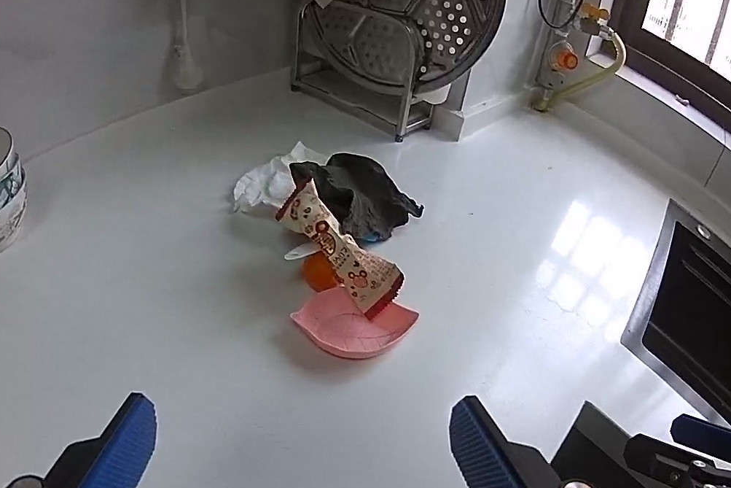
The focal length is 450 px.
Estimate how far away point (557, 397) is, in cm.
32.2
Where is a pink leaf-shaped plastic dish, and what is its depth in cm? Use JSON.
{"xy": [330, 317], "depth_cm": 35.9}
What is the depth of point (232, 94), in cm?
61.1
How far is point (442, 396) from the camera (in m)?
0.32
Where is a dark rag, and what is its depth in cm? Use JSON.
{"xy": [386, 209], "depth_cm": 45.3}
